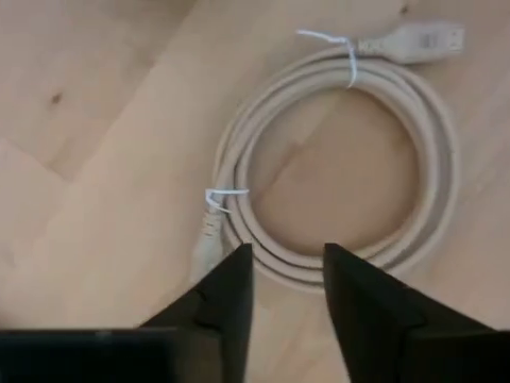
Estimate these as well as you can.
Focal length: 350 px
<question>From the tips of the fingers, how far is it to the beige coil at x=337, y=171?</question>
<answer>0.105 meters.</answer>
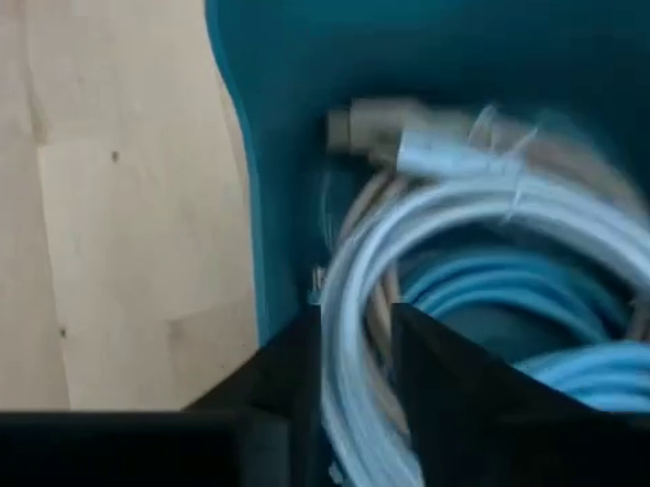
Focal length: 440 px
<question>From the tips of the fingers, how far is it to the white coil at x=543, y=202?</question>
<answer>0.089 meters.</answer>
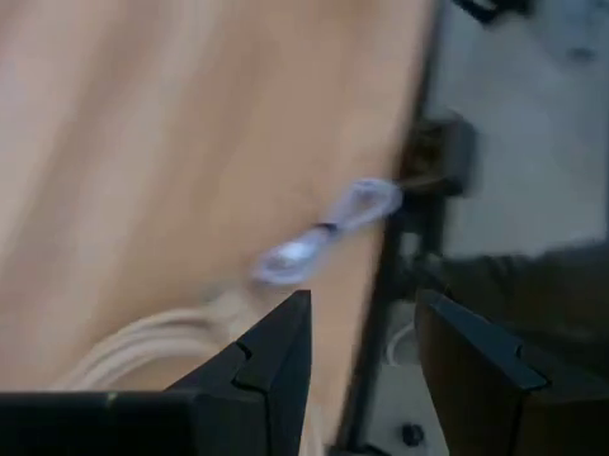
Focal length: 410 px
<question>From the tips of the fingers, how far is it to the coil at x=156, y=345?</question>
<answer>0.133 meters.</answer>
